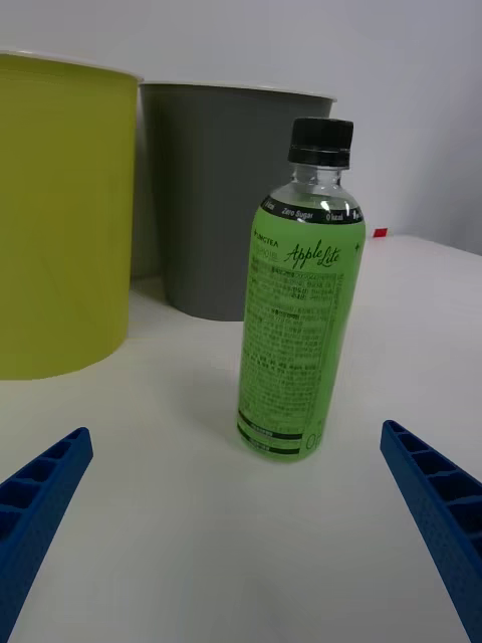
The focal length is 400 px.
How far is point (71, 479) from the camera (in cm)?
14.0
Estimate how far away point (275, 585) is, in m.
0.190
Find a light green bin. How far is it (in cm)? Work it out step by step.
Position in the image: (61, 216)
Opposite edges: (69, 63), (69, 372)
Size in the image = 372 - 63 = 309 px
True size ≈ 22.7 cm
Distance = focal length * true size / size in the image = 400 * 22.7 / 309 = 29.4 cm
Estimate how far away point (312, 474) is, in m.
0.254
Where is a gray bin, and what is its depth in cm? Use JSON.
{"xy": [220, 196], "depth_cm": 37.5}
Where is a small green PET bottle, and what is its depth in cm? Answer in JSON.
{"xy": [299, 300], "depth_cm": 20.9}
